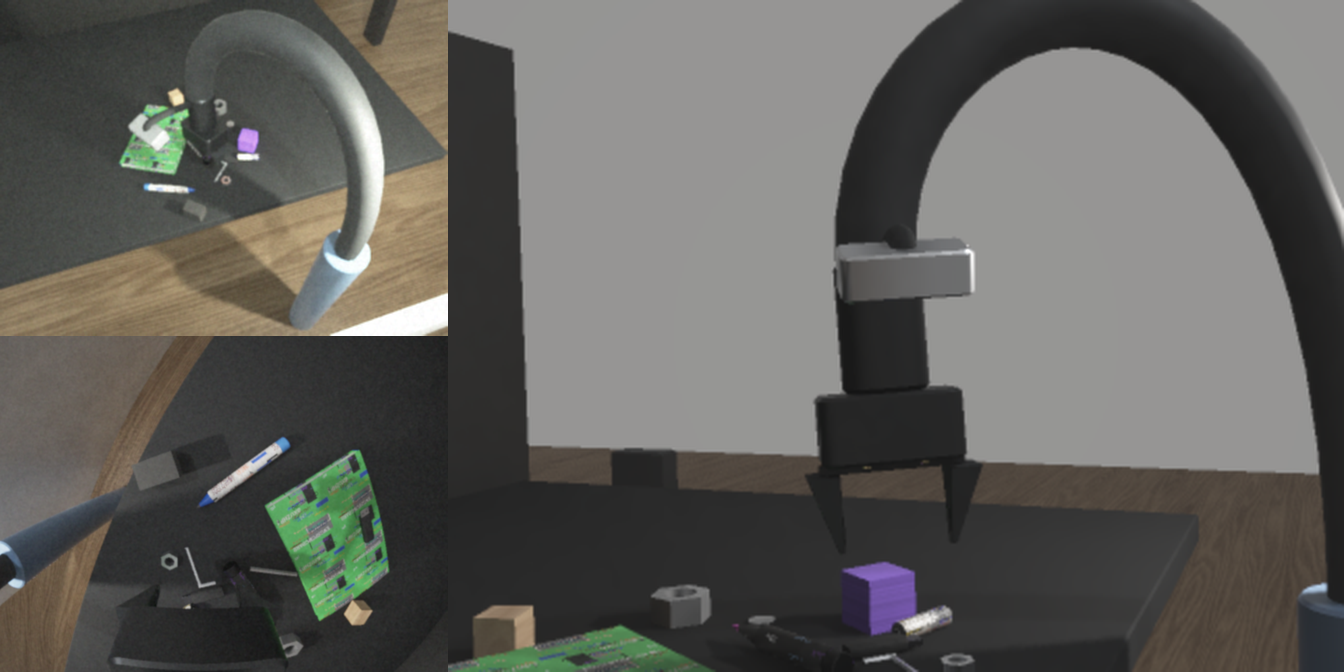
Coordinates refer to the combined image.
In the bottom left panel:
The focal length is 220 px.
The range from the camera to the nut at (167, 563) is 9.8 inches.
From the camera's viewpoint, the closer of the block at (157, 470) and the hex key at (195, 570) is the block.
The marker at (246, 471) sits 8.8 inches from the camera.
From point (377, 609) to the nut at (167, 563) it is 15.2 inches.
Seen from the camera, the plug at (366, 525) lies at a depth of 9.3 inches.
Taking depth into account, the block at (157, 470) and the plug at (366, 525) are 10.1 inches apart.
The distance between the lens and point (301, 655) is 12.3 inches.
